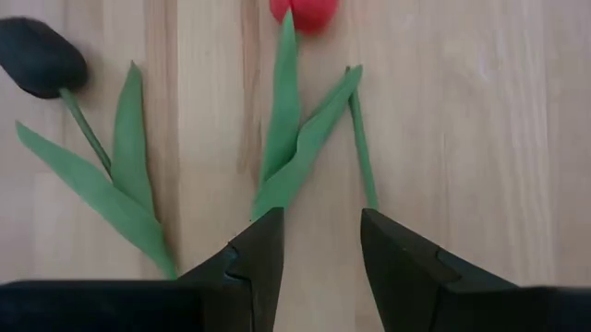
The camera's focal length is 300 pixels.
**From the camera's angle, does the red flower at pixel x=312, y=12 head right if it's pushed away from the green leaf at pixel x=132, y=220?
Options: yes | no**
yes

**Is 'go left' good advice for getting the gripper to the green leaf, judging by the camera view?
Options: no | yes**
yes

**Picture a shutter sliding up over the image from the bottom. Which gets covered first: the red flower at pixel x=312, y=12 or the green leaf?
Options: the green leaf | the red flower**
the green leaf

